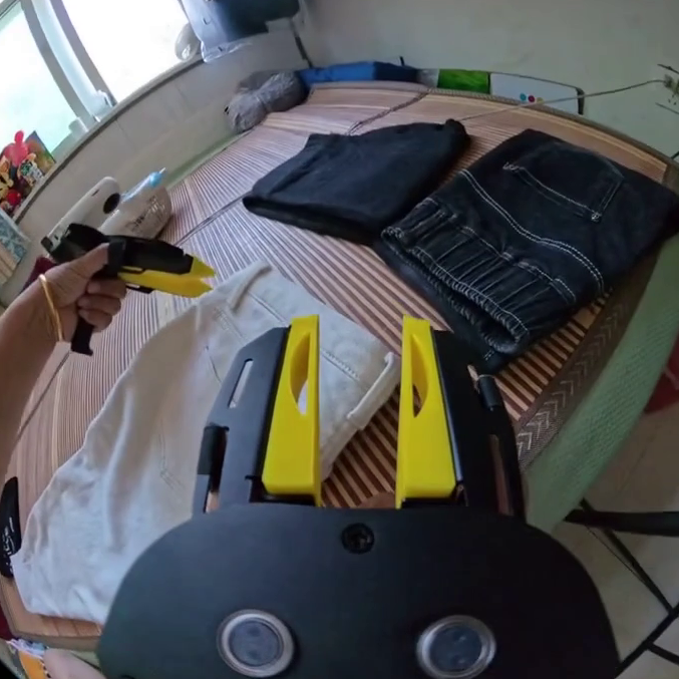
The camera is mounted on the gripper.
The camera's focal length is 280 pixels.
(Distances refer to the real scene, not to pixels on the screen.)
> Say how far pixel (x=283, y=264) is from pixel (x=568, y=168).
The distance is about 0.548 meters.
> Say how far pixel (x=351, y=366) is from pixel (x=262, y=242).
The distance is about 0.404 meters.
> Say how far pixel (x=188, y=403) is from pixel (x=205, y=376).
The distance is about 0.051 meters.
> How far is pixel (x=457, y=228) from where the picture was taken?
Its depth is about 0.339 meters.
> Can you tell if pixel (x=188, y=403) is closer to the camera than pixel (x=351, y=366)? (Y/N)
N.
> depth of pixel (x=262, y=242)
Looks like 0.572 meters.
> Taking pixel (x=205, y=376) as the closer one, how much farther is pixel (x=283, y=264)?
Around 0.121 meters, I think.
